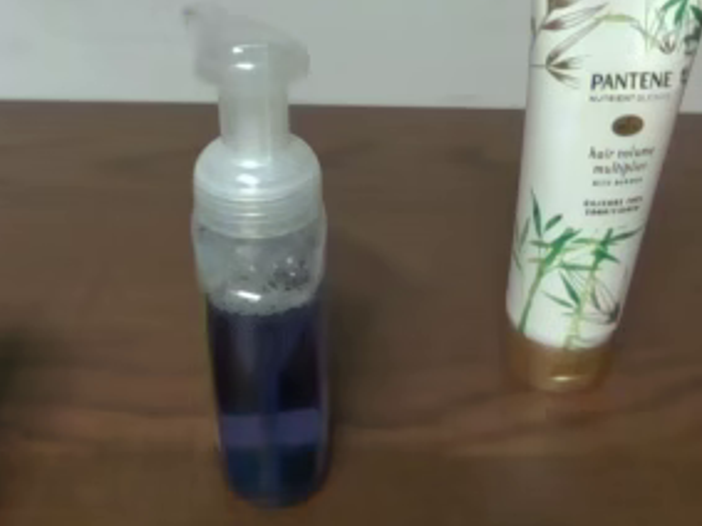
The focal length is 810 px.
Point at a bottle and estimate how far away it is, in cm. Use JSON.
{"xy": [256, 169], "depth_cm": 24.5}
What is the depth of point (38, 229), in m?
0.45
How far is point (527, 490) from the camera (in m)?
0.31
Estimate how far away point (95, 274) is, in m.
0.42
